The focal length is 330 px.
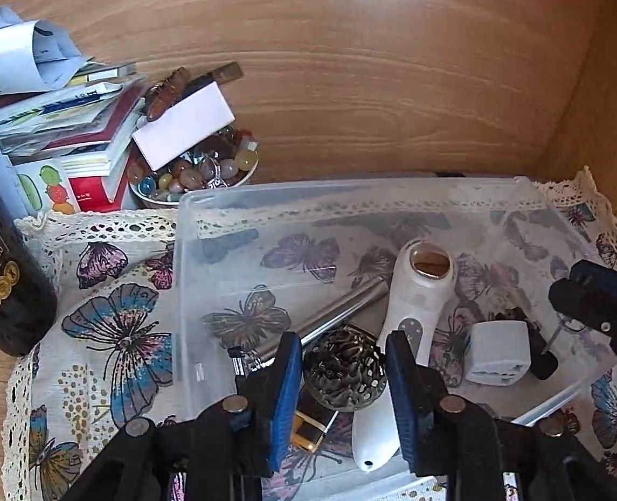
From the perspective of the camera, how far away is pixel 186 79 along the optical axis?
0.682 ft

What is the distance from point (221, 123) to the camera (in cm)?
22.0

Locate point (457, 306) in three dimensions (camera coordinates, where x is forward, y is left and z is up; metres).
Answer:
(0.220, -0.107, -0.040)

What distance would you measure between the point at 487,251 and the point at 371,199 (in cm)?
13.5

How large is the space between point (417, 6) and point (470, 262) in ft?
0.799

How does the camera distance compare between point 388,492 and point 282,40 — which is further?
point 282,40

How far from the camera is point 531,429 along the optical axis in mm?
62

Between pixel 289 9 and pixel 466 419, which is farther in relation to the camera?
pixel 289 9

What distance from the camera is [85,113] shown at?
0.150m

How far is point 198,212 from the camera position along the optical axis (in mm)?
177

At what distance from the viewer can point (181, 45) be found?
0.753ft

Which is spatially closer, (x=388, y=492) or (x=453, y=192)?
(x=388, y=492)

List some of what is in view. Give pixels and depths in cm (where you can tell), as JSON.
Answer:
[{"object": "clear plastic box", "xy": [216, 203]}, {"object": "metal rod", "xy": [335, 312], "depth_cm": 19.8}, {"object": "dark lighter", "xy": [313, 430], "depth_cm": 14.5}, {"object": "perforated metal ball", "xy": [345, 377], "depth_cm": 11.0}, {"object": "white plug adapter", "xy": [499, 350], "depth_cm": 15.8}, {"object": "butterfly cloth", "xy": [117, 319], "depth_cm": 18.4}]

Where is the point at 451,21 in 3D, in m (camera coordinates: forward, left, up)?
(0.247, -0.133, 0.229)

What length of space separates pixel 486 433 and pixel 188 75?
26.7 centimetres

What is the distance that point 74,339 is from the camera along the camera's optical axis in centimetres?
16.8

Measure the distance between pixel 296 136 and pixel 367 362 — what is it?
25.8 cm

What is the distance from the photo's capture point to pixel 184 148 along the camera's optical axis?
0.725 feet
